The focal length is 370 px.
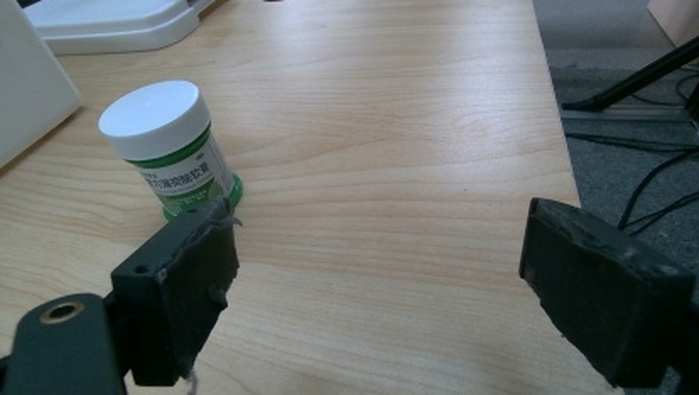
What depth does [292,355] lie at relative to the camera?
4.75 inches

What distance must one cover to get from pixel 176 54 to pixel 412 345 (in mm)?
320

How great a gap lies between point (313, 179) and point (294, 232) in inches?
1.30

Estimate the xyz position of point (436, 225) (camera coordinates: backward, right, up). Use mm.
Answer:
(-150, 35, -11)

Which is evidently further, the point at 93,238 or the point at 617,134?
the point at 617,134

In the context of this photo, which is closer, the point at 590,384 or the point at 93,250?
the point at 590,384

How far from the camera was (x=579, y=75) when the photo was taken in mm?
1318

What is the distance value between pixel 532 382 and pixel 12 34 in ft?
1.047

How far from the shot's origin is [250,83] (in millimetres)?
263

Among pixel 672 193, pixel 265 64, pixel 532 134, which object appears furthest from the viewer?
pixel 672 193

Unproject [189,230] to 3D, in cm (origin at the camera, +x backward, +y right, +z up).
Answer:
(-7.6, -3.3, -0.7)

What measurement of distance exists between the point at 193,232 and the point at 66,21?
0.410m

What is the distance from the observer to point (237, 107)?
24.2cm

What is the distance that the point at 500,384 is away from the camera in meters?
0.106

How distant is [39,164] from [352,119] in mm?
196

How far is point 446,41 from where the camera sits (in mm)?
267

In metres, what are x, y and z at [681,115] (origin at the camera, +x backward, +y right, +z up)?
(-1.088, 0.988, 0.244)

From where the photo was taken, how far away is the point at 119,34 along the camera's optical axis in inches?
13.15

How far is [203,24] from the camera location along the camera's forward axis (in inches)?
14.76

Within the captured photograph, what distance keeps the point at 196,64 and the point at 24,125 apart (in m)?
0.124

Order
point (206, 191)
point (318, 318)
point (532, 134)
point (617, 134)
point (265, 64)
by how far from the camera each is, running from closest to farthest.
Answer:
point (318, 318) → point (206, 191) → point (532, 134) → point (265, 64) → point (617, 134)

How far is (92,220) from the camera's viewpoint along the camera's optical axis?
182 millimetres

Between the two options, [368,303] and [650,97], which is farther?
[650,97]
